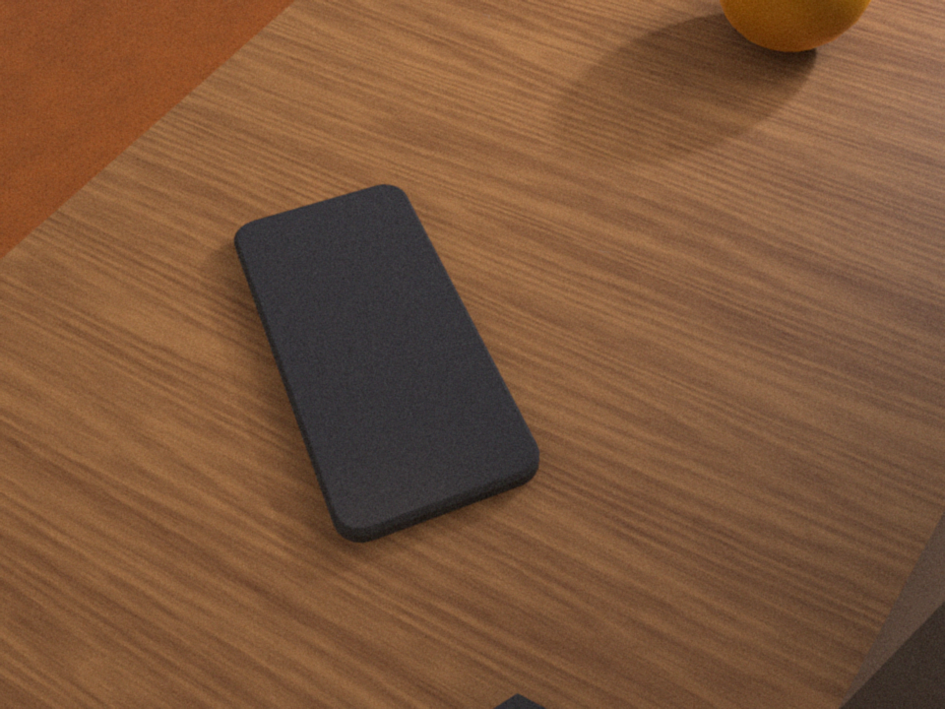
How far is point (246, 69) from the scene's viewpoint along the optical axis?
0.469 m

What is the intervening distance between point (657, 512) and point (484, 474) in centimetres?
5.9

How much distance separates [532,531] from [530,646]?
0.039 metres

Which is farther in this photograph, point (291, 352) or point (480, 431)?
point (291, 352)

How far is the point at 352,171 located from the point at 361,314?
0.291 ft

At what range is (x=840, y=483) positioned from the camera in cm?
33.0

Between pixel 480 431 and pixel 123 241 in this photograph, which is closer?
pixel 480 431

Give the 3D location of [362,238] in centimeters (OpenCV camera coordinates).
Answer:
(-4.4, -4.7, 39.0)

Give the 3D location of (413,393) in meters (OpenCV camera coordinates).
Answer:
(-0.021, 0.014, 0.344)

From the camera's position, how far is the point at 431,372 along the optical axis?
1.147 ft

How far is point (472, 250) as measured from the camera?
0.396m

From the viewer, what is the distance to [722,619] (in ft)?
0.989

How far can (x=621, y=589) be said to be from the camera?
1.010 feet

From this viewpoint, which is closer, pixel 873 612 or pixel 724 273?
pixel 873 612

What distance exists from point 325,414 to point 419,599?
0.074 metres

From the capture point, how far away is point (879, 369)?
1.175 ft

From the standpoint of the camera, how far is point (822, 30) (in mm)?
439
